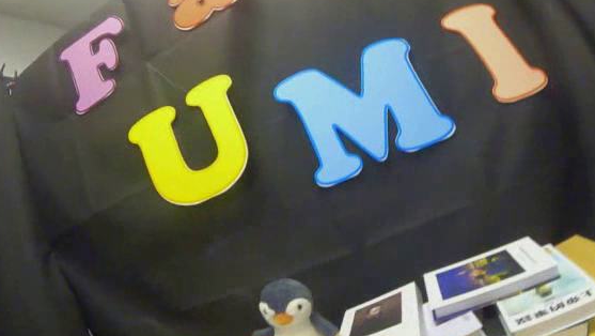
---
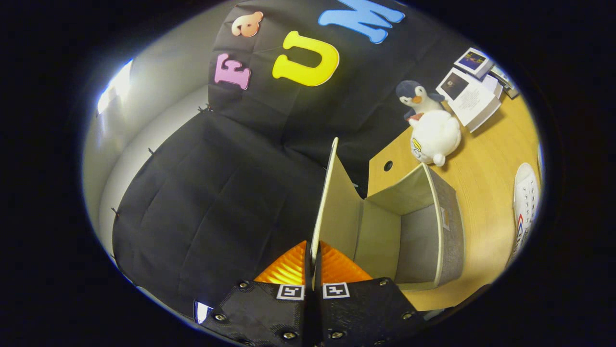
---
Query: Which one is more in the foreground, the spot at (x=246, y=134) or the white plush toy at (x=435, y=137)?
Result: The white plush toy at (x=435, y=137)
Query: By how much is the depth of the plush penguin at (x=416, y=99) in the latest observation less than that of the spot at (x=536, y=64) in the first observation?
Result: 36.6 cm
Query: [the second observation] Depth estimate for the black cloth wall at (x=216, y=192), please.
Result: 78.8 cm
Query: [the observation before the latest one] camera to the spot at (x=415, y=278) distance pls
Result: 76.0 cm
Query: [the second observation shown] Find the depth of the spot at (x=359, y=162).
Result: 99.1 cm
